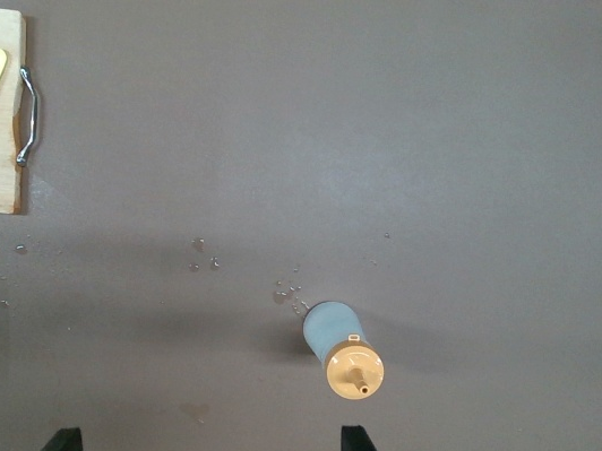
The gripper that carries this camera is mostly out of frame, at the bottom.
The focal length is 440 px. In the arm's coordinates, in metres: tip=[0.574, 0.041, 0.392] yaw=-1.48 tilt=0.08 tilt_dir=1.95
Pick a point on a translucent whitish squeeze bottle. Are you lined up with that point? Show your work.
Translucent whitish squeeze bottle: at (351, 362)
Where the gripper would land: (254, 276)
Gap right in the image ≈ 0.095 m
Gap up in the image ≈ -0.057 m
Image right, in the arm's axes = (cos(yaw), sin(yaw)) = (cos(-1.48), sin(-1.48)) = (0.091, -0.996)
Image up, in the arm's axes = (-sin(yaw), cos(yaw)) = (0.996, 0.091)
Move = gap right * image right + gap up * image up = 0.095 * (0.091, -0.996) + (-0.057) * (0.996, 0.091) = (-0.048, -0.100) m
Target = tip + move = (0.574, 0.041) + (-0.048, -0.100) = (0.526, -0.059) m
Distance to move = sqrt((-0.048)^2 + (-0.100)^2) = 0.111 m
Lined up (within 0.02 m)? 0.111 >= 0.02, so no
